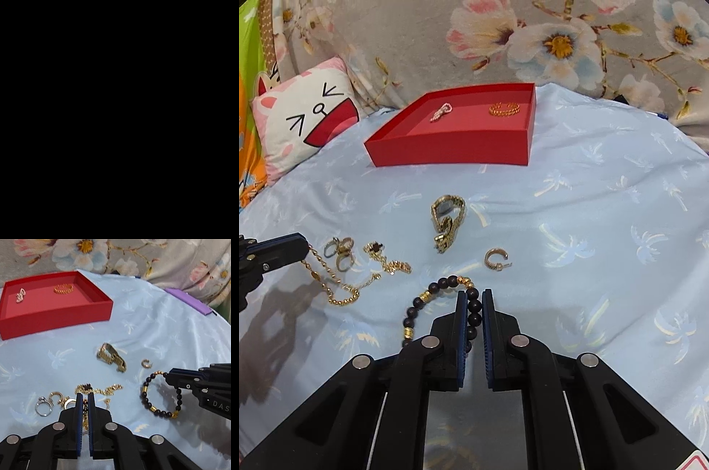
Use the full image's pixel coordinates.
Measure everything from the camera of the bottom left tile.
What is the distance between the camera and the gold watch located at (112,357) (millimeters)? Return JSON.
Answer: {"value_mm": 234}
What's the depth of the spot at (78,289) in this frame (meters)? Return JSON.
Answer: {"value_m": 0.430}
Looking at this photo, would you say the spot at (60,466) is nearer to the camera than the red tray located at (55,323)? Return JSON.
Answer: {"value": true}
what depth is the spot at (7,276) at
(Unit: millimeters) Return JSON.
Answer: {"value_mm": 392}
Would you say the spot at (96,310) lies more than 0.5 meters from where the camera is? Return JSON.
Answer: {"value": false}
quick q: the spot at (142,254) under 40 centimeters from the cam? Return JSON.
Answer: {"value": false}
